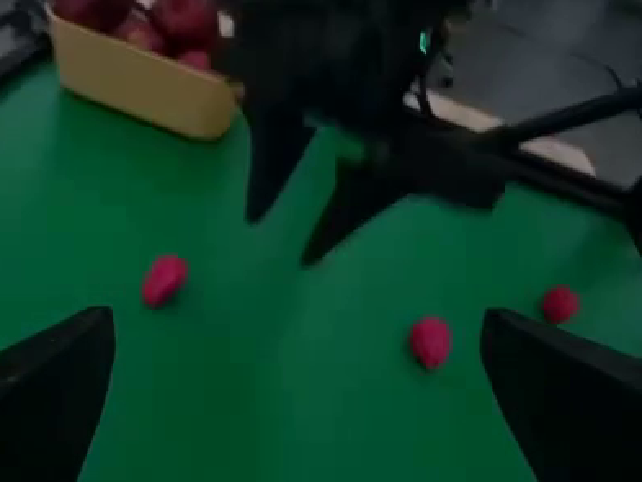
**Between the spot at pixel (615, 142) and the spot at pixel (18, 160), what's the distance in m?**
About 3.487 metres.

**How much more distant from the viewpoint is the spot at pixel (615, 142) than the spot at pixel (18, 160) in m?**
About 2.846 metres.

**Let me check the distance from the spot at pixel (229, 443) to the spot at pixel (64, 178). In m, please.**
About 0.265 metres.

**Find the depth of the spot at pixel (221, 23). In m, please.**
About 0.567 metres.

**Compare the spot at pixel (229, 443) with the spot at pixel (505, 236): which one is closer to the camera?**
The spot at pixel (229, 443).

**Depth reading at the spot at pixel (358, 327) in m?**
About 0.428 metres.

